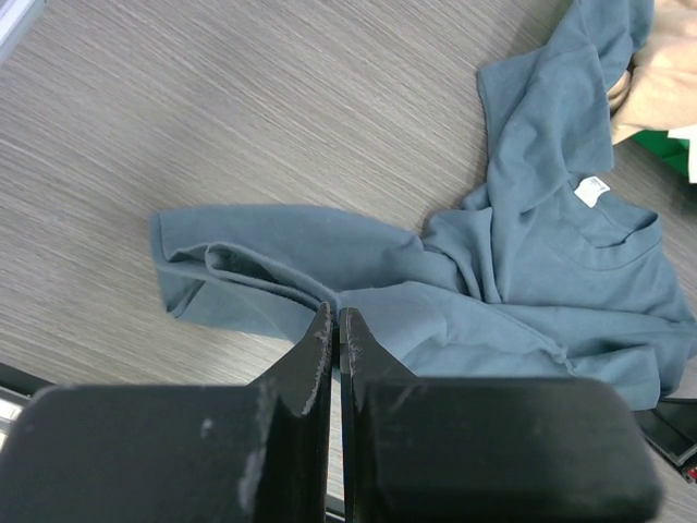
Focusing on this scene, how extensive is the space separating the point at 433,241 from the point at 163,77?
0.259 metres

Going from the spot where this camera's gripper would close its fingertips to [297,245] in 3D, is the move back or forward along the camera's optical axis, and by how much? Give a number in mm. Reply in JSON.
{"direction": "forward", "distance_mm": 201}

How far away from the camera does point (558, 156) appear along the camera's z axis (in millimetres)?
381

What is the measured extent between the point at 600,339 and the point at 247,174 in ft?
1.257

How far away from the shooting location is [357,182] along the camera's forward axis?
0.381 meters

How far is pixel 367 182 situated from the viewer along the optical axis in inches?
15.10

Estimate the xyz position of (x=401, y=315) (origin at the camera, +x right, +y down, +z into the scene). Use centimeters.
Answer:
(3.8, 3.8, 31.7)

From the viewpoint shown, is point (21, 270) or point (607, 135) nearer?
point (21, 270)

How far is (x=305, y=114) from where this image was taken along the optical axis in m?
0.368

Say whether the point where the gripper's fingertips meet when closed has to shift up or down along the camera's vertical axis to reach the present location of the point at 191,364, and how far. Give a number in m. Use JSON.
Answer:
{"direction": "down", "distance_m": 0.061}

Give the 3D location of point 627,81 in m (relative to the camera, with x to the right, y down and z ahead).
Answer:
(0.258, -0.169, 0.392)

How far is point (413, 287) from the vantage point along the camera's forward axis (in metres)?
0.345

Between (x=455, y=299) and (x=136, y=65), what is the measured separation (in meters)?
0.315

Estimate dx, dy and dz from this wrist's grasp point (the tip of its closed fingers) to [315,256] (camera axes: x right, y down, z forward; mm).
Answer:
(-25, -24, 205)

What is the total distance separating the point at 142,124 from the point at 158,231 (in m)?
0.085

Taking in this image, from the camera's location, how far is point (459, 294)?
0.363 metres

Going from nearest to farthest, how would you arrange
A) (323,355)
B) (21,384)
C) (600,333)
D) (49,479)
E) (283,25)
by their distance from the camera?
(49,479) < (323,355) < (21,384) < (283,25) < (600,333)

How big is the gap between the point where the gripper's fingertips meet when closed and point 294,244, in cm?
20.7

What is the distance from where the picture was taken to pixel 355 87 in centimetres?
38.3

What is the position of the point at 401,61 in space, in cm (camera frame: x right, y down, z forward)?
(4.8, -18.9, 39.8)

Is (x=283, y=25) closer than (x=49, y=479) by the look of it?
No

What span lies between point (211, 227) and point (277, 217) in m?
0.051

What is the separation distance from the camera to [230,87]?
13.76 inches

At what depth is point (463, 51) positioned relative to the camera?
1.375ft

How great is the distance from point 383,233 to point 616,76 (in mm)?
257

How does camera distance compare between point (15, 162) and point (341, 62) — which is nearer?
point (15, 162)

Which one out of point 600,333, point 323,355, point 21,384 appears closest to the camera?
point 323,355
